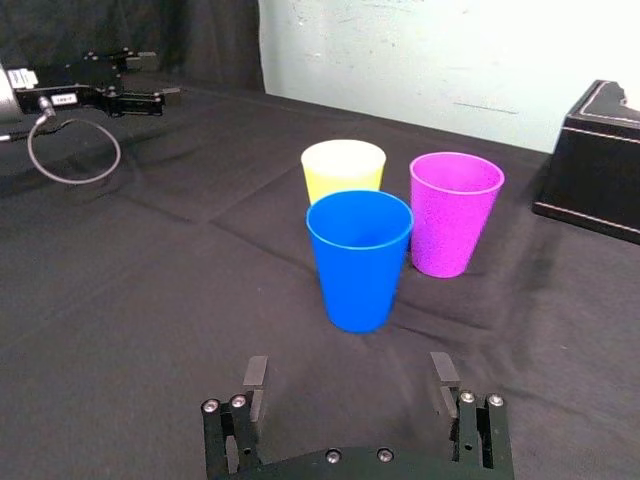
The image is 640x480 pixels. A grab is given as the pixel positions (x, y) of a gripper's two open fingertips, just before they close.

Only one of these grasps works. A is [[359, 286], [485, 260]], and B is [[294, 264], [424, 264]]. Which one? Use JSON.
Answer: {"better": "B", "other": "finger_hits_object"}

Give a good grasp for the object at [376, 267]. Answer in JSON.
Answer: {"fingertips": [[292, 253], [425, 257]]}

